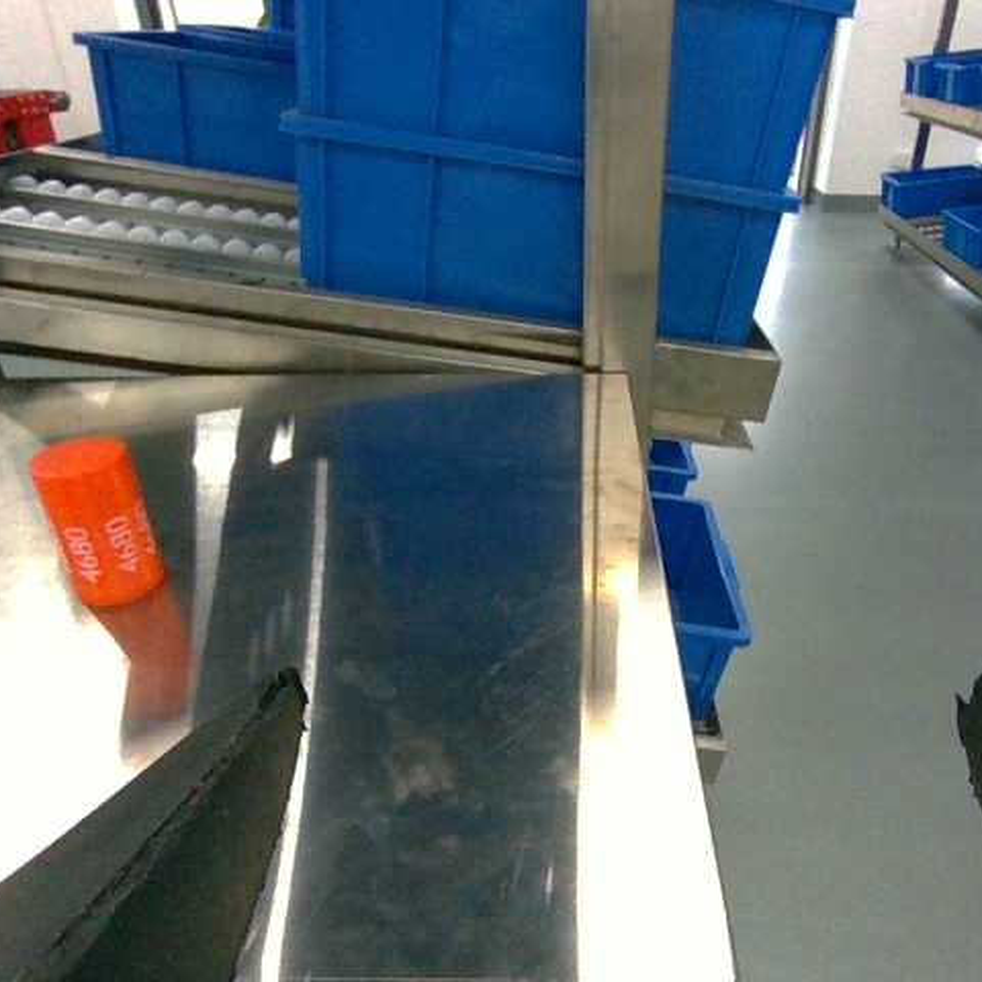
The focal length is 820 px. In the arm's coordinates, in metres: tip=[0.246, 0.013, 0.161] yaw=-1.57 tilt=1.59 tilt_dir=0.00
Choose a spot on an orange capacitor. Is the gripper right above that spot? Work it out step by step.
Orange capacitor: pixel (86, 481)
Where the gripper would land: below the picture
Offset right in the picture: about -0.251 m
Offset up in the picture: about 0.286 m
Picture right, in the arm's axes = (cos(yaw), sin(yaw)) = (cos(-1.57), sin(-1.57)) = (0.001, -1.000)
Picture up, in the arm's axes = (-sin(yaw), cos(yaw)) = (1.000, 0.001)
Move = offset right * picture right + offset up * picture up = -0.251 * (0.001, -1.000) + 0.286 * (1.000, 0.001) = (0.286, 0.251) m
Target = tip + move = (0.246, 0.013) + (0.286, 0.251) = (0.532, 0.264) m
Length of the move = sqrt(0.286^2 + 0.251^2) = 0.381 m
Lined up (within 0.02 m)? 0.381 >= 0.02, so no
